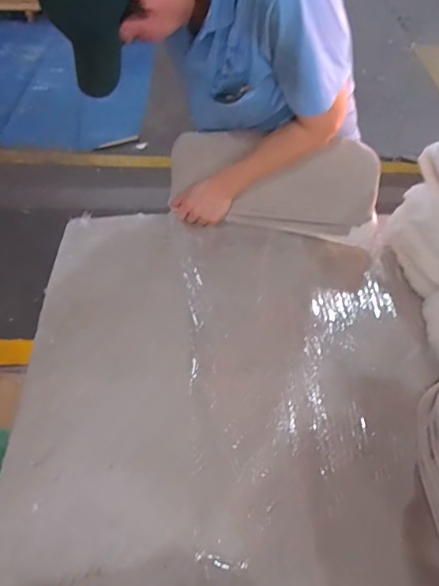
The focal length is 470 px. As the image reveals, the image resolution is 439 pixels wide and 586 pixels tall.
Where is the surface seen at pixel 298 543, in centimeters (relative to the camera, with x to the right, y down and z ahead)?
(10.9, 34.5, 64.0)

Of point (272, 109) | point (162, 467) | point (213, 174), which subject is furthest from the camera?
point (213, 174)

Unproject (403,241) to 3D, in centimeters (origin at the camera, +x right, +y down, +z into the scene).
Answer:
(37.5, -10.5, 94.6)

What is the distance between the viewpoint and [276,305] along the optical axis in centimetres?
93.6

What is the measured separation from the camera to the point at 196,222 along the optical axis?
3.494 ft

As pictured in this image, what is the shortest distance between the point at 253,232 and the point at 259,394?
0.408m

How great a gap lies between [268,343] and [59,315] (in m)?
0.397

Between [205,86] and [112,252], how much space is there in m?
0.384

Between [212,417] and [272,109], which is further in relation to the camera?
[272,109]

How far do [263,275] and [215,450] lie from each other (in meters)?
0.400

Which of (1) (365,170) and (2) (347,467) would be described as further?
(1) (365,170)

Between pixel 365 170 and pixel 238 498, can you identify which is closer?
pixel 238 498

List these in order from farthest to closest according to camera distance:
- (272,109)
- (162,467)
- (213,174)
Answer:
(213,174)
(272,109)
(162,467)

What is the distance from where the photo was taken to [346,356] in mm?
866

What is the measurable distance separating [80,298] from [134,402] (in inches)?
9.99

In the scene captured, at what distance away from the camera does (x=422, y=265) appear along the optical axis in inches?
36.37

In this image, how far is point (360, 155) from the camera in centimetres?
90.3

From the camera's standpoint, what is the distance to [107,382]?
0.777 meters

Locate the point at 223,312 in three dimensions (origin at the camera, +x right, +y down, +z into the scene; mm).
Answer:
(7, 38, 907)

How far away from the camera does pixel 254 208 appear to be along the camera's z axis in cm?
101.4

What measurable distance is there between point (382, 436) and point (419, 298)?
1.054 feet

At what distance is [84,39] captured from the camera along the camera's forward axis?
718mm

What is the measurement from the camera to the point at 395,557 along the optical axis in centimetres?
64.3
